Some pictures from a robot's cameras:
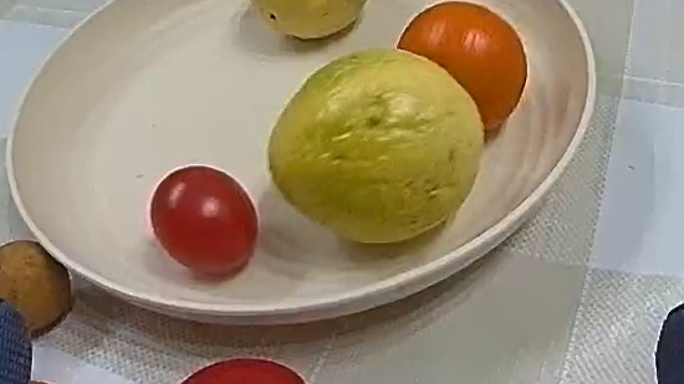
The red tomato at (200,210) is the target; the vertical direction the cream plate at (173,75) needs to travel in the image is down.
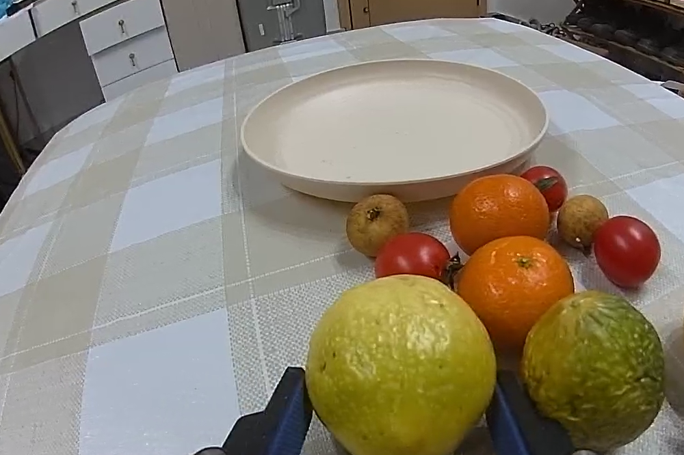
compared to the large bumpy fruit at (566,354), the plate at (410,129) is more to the left in this shot.
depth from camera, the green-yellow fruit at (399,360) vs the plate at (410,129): closer
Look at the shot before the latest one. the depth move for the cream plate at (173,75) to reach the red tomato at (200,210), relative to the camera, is closer
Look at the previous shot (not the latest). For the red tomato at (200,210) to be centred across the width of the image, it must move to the right.
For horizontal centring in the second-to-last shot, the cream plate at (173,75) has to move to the right.
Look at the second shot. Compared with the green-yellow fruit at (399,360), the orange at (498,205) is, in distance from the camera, farther.
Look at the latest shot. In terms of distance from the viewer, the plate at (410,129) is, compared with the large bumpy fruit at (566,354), farther.
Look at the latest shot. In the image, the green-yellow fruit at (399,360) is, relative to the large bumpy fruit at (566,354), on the left.
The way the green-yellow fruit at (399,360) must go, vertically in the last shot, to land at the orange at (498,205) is up.
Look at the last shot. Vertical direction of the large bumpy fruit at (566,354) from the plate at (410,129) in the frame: down
